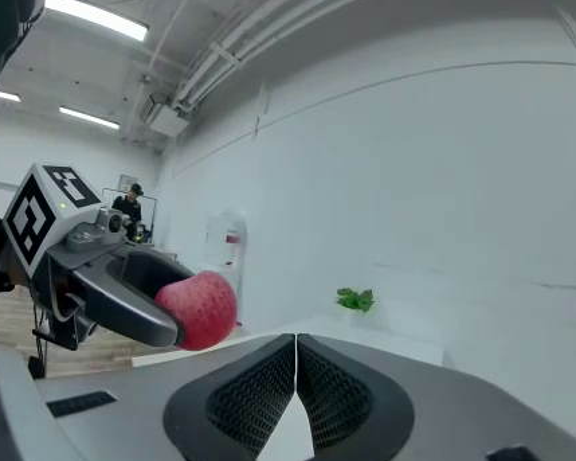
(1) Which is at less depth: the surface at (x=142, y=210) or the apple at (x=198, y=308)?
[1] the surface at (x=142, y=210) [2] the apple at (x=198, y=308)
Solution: [2] the apple at (x=198, y=308)
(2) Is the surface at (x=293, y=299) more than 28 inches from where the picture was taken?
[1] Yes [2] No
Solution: [1] Yes
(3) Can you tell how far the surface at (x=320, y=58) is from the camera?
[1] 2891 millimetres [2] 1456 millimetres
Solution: [2] 1456 millimetres
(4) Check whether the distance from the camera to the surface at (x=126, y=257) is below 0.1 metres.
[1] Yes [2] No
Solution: [2] No
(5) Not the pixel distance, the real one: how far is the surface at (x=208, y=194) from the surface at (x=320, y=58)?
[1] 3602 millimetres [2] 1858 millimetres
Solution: [2] 1858 millimetres
